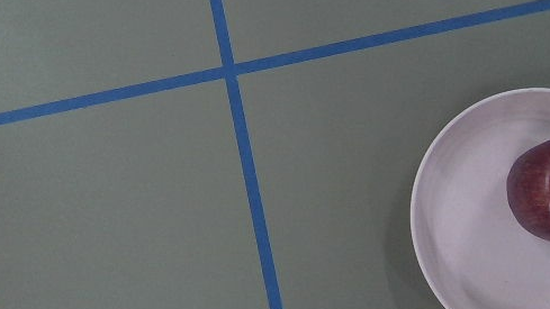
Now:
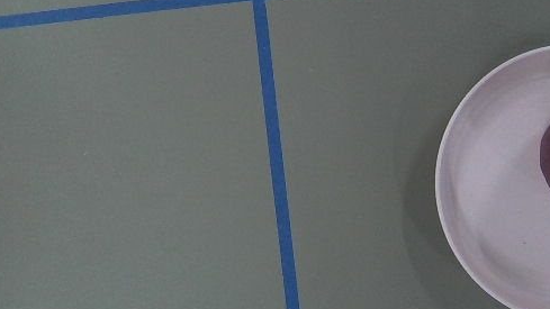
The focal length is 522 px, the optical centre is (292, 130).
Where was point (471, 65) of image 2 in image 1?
[433, 117]
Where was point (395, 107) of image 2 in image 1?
[367, 163]
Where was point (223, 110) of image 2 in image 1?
[205, 182]
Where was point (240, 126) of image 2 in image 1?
[223, 195]
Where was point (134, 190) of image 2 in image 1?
[126, 268]
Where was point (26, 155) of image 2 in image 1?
[20, 244]
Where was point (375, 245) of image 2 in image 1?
[363, 298]
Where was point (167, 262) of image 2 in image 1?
out of view
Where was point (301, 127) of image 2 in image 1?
[281, 190]
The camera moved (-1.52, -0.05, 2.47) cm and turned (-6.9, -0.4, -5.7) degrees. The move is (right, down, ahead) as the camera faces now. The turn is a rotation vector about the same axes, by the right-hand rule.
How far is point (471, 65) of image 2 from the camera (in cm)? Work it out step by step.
Same point in image 1: (433, 117)
Lens distortion: small
Without the rotation = (433, 117) rotated by (6.9, 0.4, 5.7) degrees = (442, 68)
Parallax in x = 442 - 471 = -29 px
Pixels from centre = 442 - 292 = 150 px
Depth = (focal length · move right - pixels from centre · move ahead) / parallax = (522 · (-1.52) - 150 · 2.47) / (-29) = (-793.44 - 370.5) / (-29) = -1163.94 / (-29) = 40.1 cm
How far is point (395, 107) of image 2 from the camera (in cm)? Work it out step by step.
Same point in image 1: (367, 163)
Lens distortion: small
Without the rotation = (367, 163) rotated by (6.9, 0.4, 5.7) degrees = (370, 108)
Parallax in x = 370 - 395 = -25 px
Pixels from centre = 370 - 292 = 78 px
Depth = (focal length · move right - pixels from centre · move ahead) / parallax = (522 · (-1.52) - 78 · 2.47) / (-25) = (-793.44 - 192.66) / (-25) = -986.1 / (-25) = 39.4 cm
